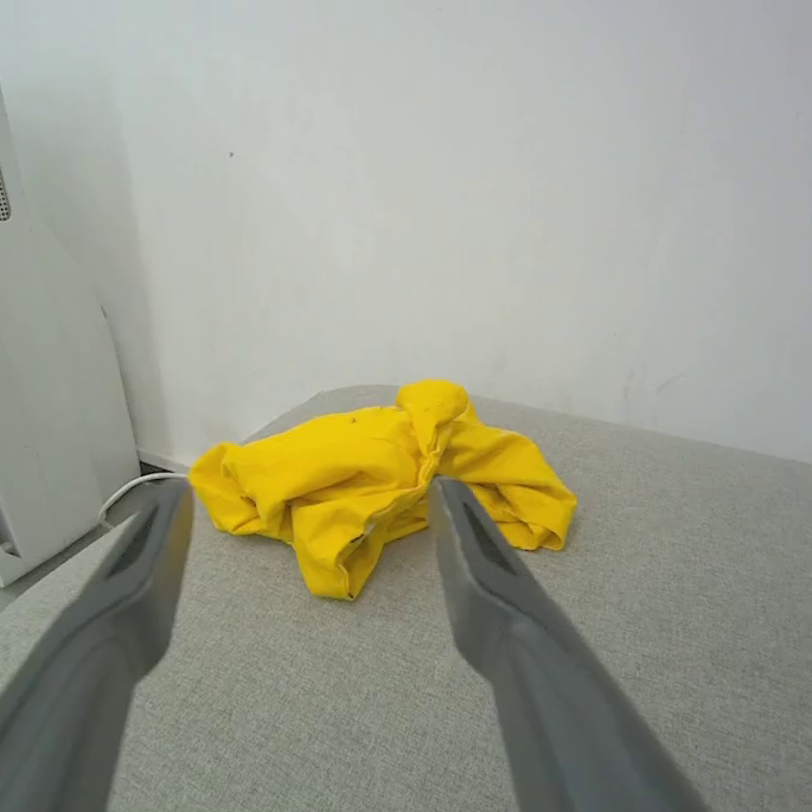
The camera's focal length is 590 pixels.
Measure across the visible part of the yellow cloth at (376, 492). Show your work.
Actual size ≈ 19.9 cm
Endpoints: (222, 529), (539, 453)
Size in pixels = √((539 - 222)² + (529 - 453)²) = 326 px
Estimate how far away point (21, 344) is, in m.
0.801
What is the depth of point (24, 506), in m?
0.880
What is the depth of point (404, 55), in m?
0.630
